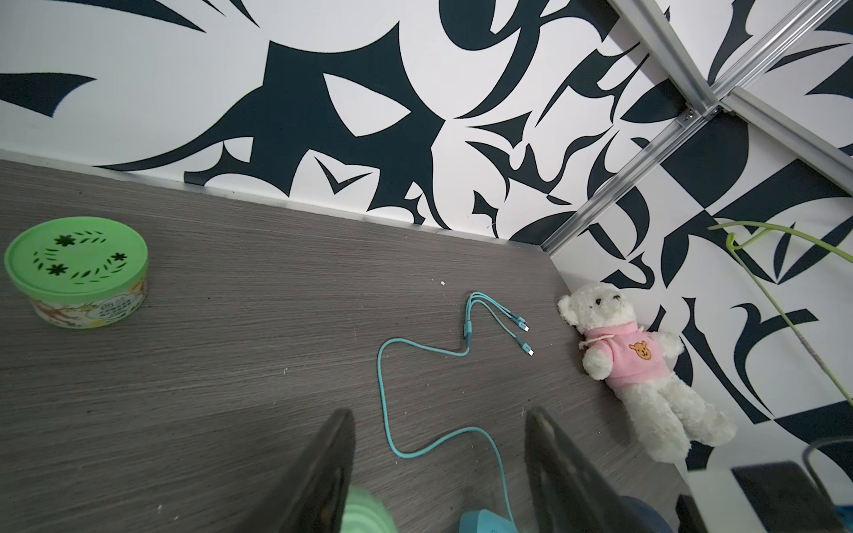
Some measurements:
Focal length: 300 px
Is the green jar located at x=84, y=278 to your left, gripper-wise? yes
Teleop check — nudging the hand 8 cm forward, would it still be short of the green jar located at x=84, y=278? yes
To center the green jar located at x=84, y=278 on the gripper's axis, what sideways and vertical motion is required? left by 24.7 cm / down by 2.0 cm
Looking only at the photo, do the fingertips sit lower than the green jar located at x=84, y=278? yes
